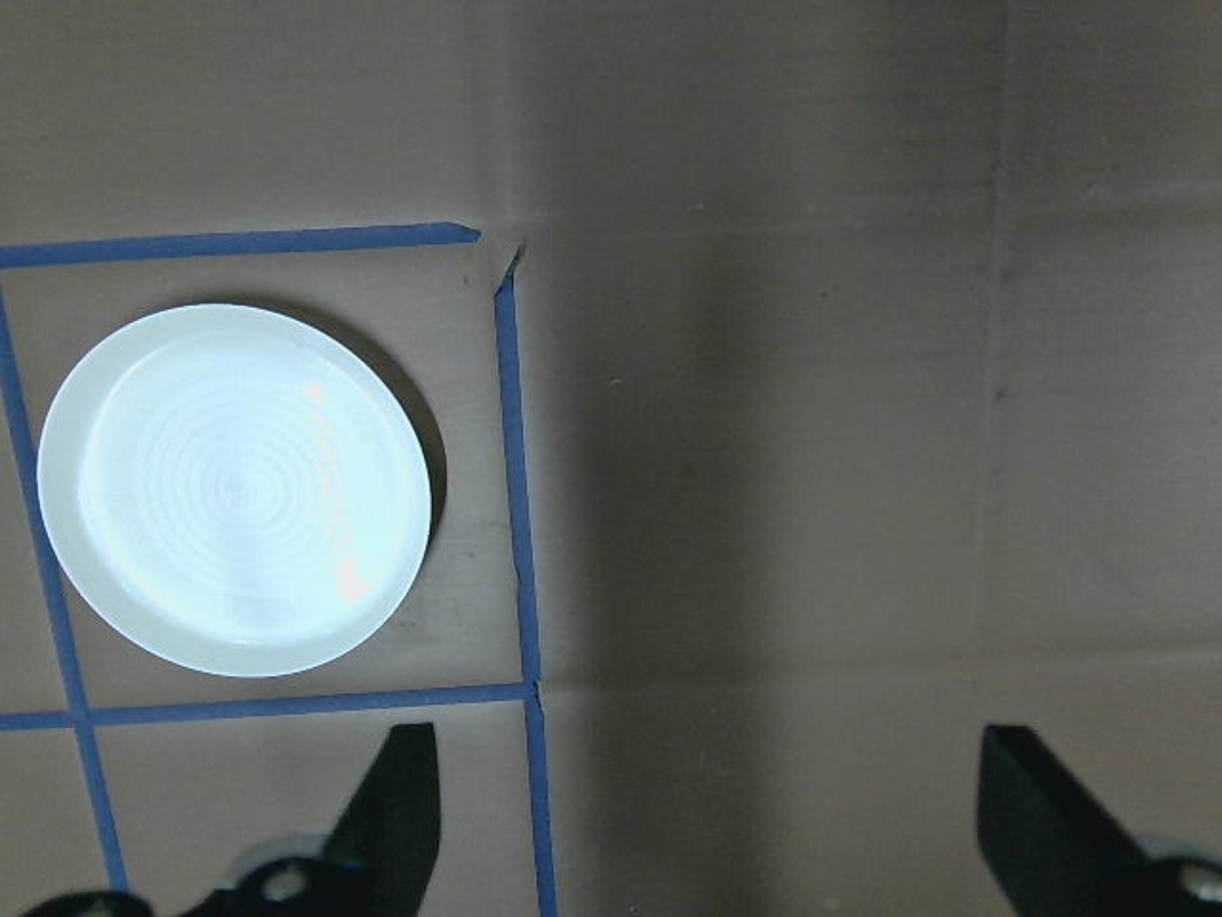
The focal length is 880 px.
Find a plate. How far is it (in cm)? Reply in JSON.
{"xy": [235, 501], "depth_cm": 43.6}
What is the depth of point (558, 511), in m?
0.45
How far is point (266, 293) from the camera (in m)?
0.42
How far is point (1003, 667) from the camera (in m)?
0.47
